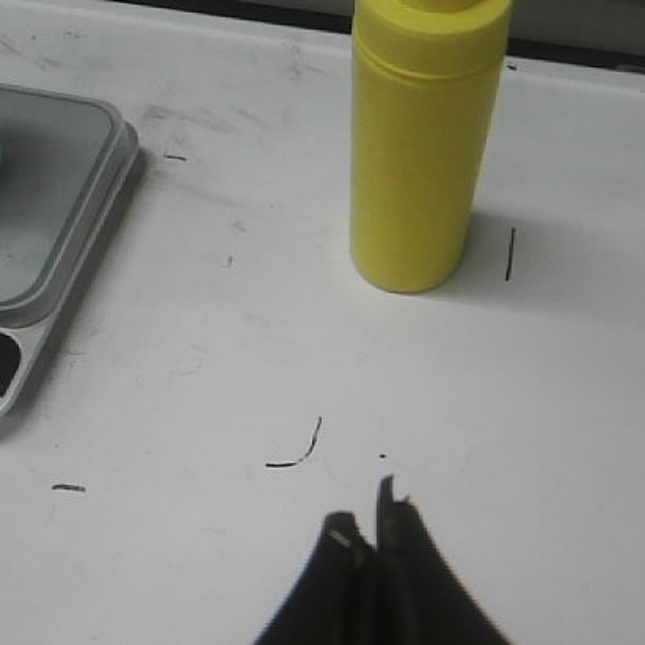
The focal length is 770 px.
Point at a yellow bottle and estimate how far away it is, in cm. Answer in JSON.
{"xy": [429, 55], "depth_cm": 28.9}
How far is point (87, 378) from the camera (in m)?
0.39
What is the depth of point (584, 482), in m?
0.37
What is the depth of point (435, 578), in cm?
9.0
